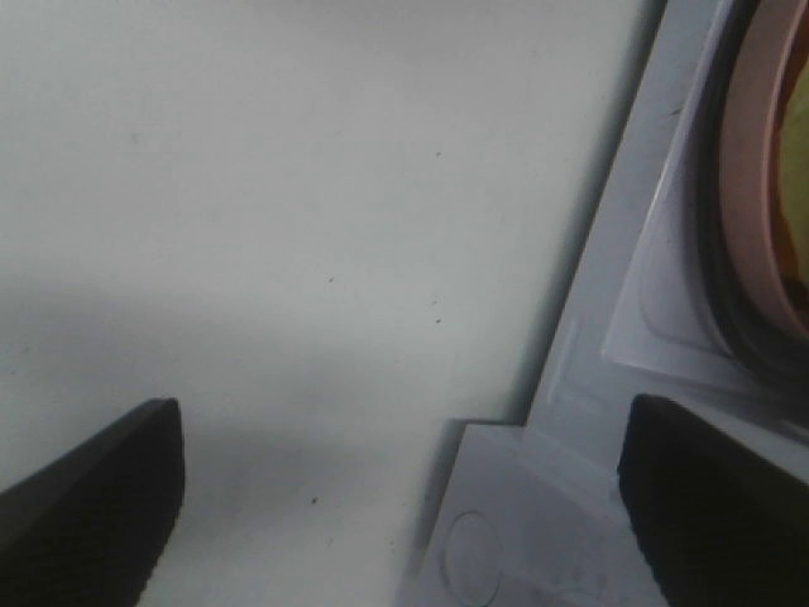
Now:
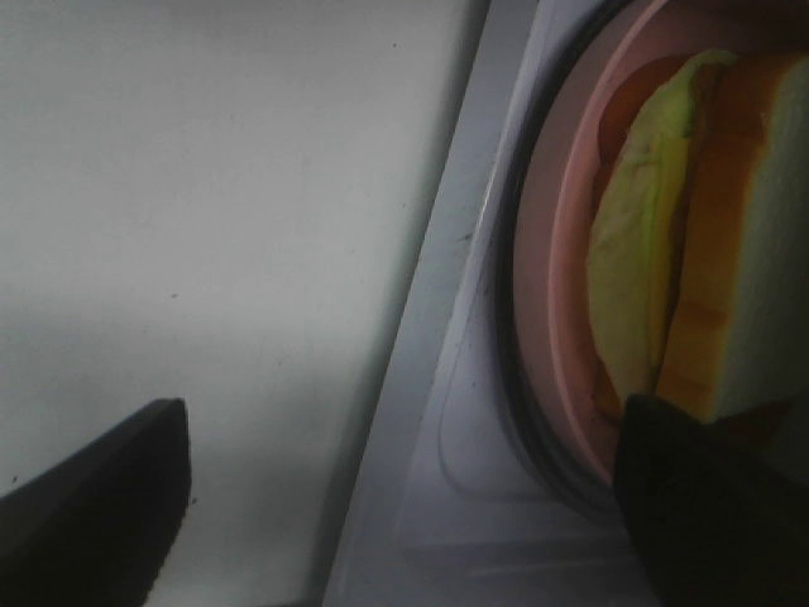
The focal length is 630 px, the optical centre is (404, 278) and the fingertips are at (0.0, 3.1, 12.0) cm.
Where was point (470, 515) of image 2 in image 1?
[658, 350]
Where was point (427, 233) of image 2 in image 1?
[630, 117]
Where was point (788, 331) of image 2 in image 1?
out of view
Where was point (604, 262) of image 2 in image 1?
[797, 134]
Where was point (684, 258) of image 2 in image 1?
out of view
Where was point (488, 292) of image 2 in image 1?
[687, 163]
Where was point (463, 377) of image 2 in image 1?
[662, 232]
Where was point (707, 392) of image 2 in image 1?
out of view
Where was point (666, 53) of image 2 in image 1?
out of view
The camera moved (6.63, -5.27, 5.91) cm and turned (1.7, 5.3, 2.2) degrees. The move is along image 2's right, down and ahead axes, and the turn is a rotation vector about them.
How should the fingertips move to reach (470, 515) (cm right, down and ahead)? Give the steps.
Same point in image 1: (658, 350)
Lens distortion: small
With the camera's turn undone = (658, 350) rotated by (-1.7, -5.3, -2.2) degrees = (596, 358)
Parallax in y = 358 - 515 = -157 px
Pixels from centre = 358 - 278 = 80 px
Depth = (focal length * move down - pixels from centre * move ahead) / parallax = (630 * (-5.27) - 80 * 5.91) / (-157) = (-3320.1 - 472.8) / (-157) = -3792.9 / (-157) = 24.2 cm
Right of the camera = (x - centre x) * depth / focal length = (470 - 404) * 24.2 / 630 = 2.5 cm
Down from the camera = (y - centre y) * depth / focal length = (515 - 278) * 24.2 / 630 = 9.1 cm
Offset = (right, down, depth) - fingertips = (2.5, 9.1, 24.2) - (0.0, 3.1, 12.0) = (2.5, 6.0, 12.2) cm
If I closed now, would that point be between the fingertips? no
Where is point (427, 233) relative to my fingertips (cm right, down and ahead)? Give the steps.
Same point in image 1: (630, 117)
Lens distortion: small
With the camera's turn undone = (630, 117) rotated by (-1.7, -5.3, -2.2) degrees = (559, 134)
Parallax in x = 559 - 427 = 132 px
Pixels from centre = 559 - 404 = 155 px
Depth = (focal length * move right - pixels from centre * move ahead) / parallax = (630 * 6.63 - 155 * 5.91) / 132 = (4176.9 - 916.05) / 132 = 3260.85 / 132 = 24.7 cm
Right of the camera = (x - centre x) * depth / focal length = (427 - 404) * 24.7 / 630 = 0.9 cm
Down from the camera = (y - centre y) * depth / focal length = (233 - 278) * 24.7 / 630 = -1.8 cm
Offset = (right, down, depth) - fingertips = (0.9, -1.8, 24.7) - (0.0, 3.1, 12.0) = (0.9, -4.9, 12.7) cm
If I closed now, would that point be between the fingertips? no
